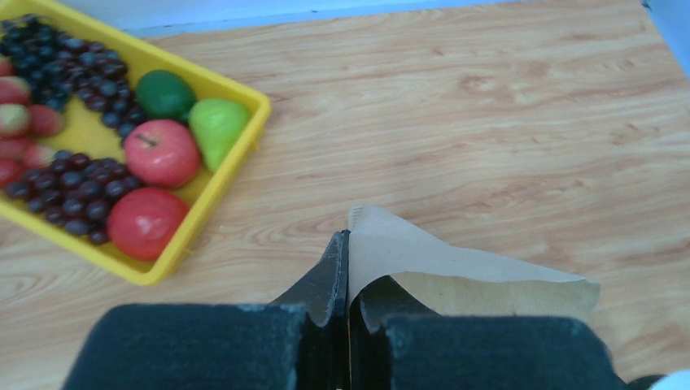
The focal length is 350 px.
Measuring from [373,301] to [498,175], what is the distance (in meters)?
0.447

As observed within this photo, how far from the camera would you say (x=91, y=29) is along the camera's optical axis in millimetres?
438

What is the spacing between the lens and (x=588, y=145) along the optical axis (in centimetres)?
50.4

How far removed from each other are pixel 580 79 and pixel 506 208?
26.7 centimetres

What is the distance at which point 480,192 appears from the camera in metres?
0.466

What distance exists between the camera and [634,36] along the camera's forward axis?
586 mm

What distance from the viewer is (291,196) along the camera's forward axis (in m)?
0.444

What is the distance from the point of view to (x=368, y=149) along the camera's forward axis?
475mm

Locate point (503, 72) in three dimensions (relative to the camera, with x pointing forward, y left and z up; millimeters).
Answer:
(538, -233, 193)

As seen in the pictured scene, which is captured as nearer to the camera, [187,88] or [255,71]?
[187,88]

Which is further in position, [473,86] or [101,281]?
[473,86]

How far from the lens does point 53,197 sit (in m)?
0.363

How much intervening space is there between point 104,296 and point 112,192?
0.407 feet

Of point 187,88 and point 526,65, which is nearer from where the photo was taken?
point 187,88

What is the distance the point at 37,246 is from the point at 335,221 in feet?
1.132

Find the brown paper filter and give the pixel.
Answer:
(465,280)

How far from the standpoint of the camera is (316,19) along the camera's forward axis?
0.549 m

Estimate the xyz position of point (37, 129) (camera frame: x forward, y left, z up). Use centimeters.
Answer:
(41.5, 37.4, 8.2)
